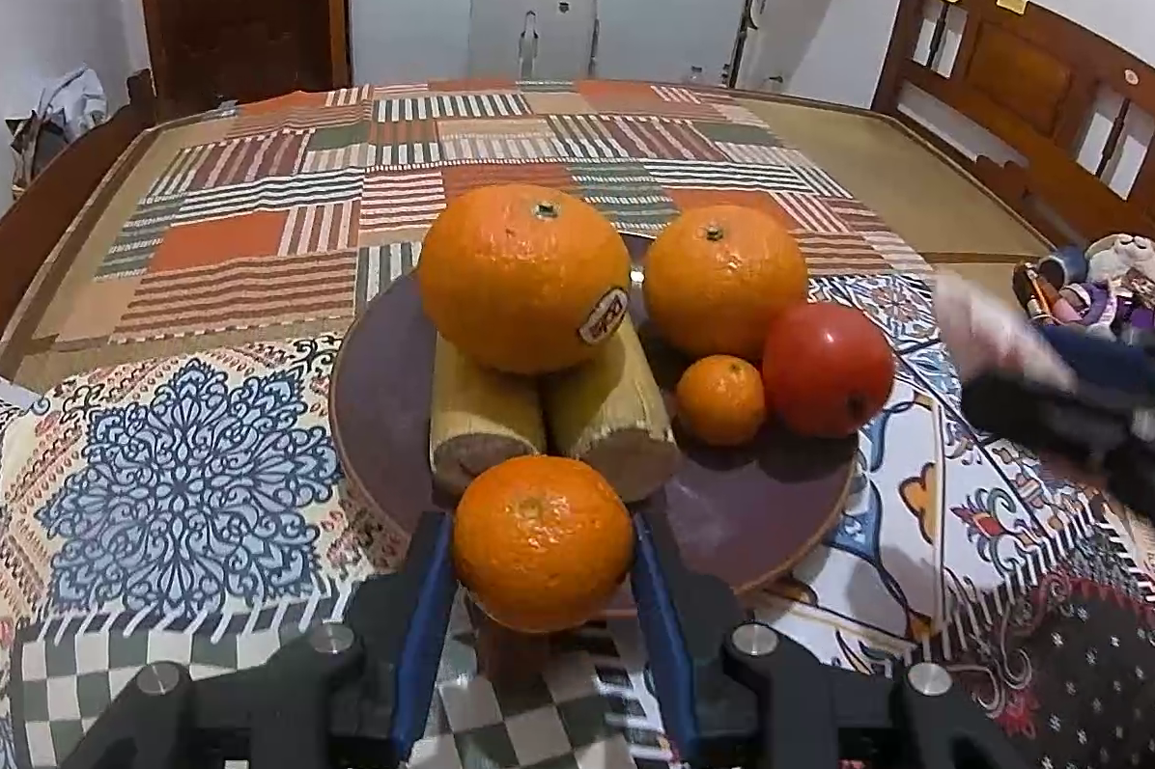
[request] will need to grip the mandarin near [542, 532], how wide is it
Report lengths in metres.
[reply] 0.034 m
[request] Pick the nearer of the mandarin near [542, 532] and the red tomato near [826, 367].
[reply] the mandarin
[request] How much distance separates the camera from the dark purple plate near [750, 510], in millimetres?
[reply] 186 mm
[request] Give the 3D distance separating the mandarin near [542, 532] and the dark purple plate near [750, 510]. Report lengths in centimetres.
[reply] 10.8 cm
